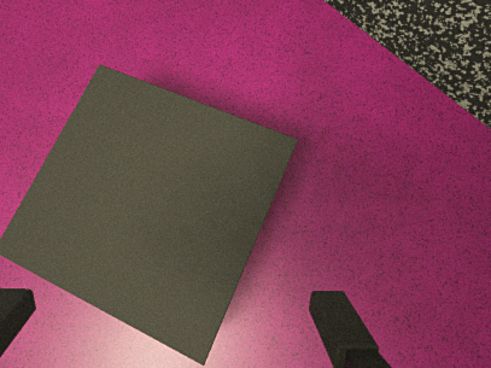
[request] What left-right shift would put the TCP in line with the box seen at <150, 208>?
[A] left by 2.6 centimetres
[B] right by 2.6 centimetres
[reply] A
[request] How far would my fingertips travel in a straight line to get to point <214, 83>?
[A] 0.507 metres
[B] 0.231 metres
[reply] B
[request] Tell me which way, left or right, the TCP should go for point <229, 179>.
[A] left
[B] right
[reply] B
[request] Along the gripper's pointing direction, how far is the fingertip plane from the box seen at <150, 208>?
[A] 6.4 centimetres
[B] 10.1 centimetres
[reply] B
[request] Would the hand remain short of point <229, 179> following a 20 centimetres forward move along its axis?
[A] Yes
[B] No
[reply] B
